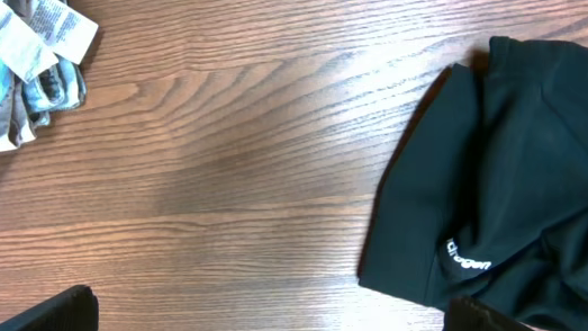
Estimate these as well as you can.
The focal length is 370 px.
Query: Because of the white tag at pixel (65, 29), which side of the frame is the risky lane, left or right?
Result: left
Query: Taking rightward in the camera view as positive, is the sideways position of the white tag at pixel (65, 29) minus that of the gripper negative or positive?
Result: negative
